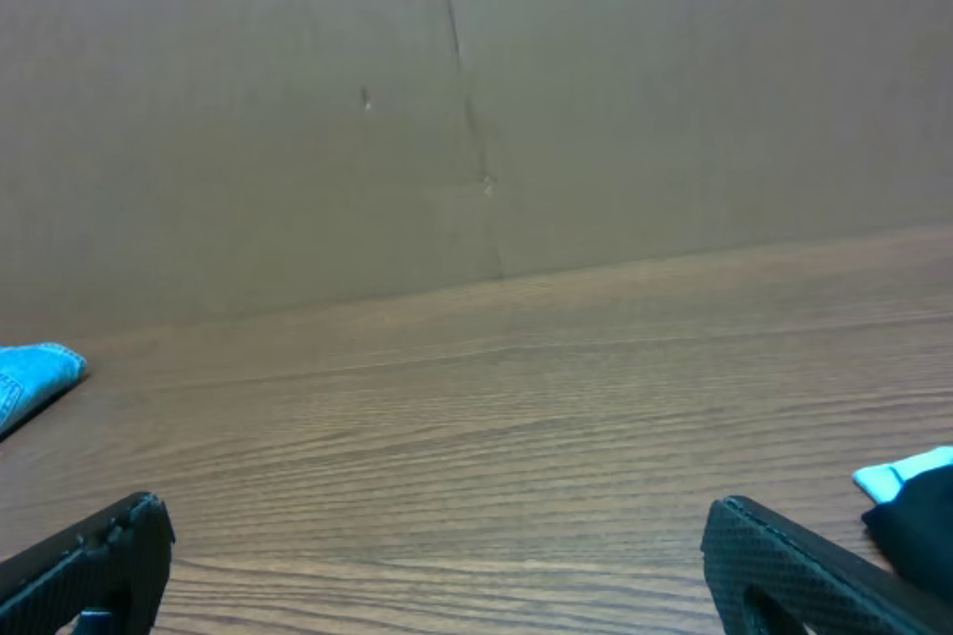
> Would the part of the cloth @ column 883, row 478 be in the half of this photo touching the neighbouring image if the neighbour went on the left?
No
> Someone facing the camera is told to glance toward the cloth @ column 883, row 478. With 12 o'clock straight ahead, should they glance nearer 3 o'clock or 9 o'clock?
9 o'clock
